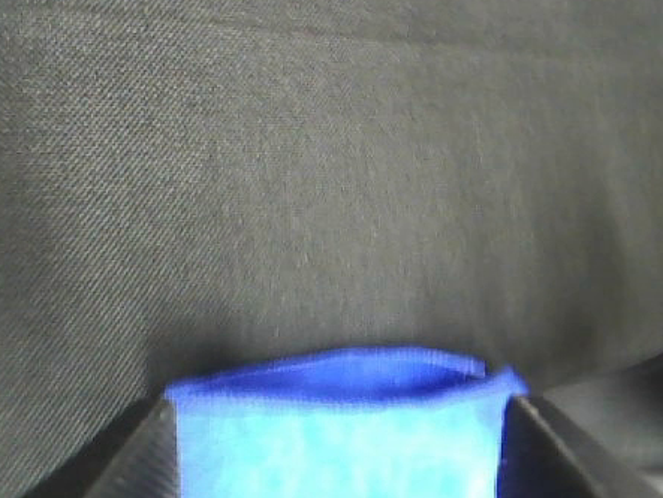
Can you tell how far point (238, 246) is from the camera? Answer: In this image, the depth of point (238, 246) is roughly 29.7 centimetres.
Please estimate how far point (11, 477) lies from point (244, 278). Answer: Between point (11, 477) and point (244, 278), the distance is 10.8 centimetres.
Of point (303, 317) and point (11, 477), which is a longer way from the camera? Answer: Of point (303, 317) and point (11, 477), the more distant from the viewpoint is point (303, 317).
What's the distance from my viewpoint to point (45, 3)? Answer: From the viewpoint of this photo, point (45, 3) is 27.0 centimetres away.
For the log: distance between point (238, 246) and point (45, 3)? Answer: The distance of point (238, 246) from point (45, 3) is about 11.2 centimetres.
